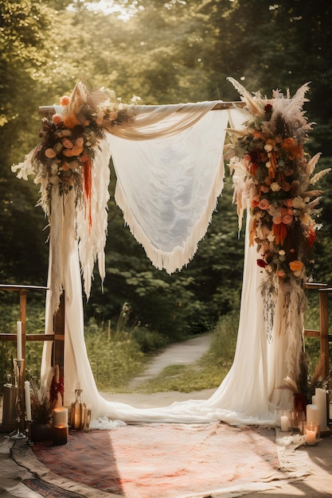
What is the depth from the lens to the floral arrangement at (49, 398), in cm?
414.5
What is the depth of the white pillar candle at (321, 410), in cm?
425.8
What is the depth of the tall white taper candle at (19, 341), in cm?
412.5
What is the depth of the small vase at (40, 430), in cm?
409.4
